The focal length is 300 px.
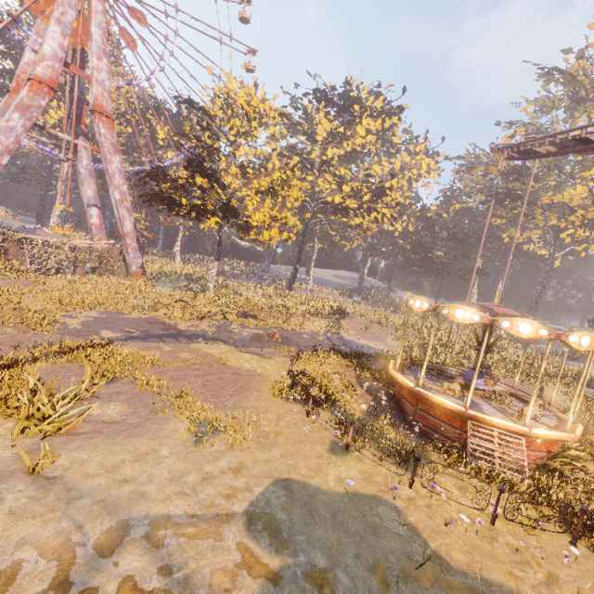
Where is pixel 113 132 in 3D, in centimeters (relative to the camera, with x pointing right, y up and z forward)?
(-1717, 1543, 2781)

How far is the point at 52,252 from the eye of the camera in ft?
86.9

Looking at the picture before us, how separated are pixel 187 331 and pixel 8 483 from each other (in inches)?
584

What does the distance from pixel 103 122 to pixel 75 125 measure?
600cm

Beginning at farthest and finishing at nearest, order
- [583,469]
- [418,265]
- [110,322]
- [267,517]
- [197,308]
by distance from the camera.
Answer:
1. [418,265]
2. [197,308]
3. [110,322]
4. [583,469]
5. [267,517]

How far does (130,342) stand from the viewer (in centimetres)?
1485

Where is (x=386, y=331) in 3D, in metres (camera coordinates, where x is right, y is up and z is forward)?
(9.90, -3.85, 32.84)

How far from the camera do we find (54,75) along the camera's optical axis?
78.1 feet

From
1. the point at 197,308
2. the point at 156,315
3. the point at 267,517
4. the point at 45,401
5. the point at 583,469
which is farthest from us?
the point at 197,308

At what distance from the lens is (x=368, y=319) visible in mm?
34500

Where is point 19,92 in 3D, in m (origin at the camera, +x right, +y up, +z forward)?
(-24.70, 18.18, 26.39)

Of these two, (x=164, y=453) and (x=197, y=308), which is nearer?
(x=164, y=453)

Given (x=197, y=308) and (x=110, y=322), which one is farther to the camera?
(x=197, y=308)

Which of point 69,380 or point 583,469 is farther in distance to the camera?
point 583,469

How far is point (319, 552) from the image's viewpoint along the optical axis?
18.9ft

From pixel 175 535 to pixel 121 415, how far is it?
4.31 meters

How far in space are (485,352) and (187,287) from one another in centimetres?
3189

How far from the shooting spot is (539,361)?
23469 millimetres

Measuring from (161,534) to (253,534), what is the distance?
170 cm

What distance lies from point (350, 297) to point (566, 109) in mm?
43583

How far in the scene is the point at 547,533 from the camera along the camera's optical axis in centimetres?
761

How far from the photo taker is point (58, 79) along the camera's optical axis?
24.1 metres

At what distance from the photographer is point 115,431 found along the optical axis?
785 cm
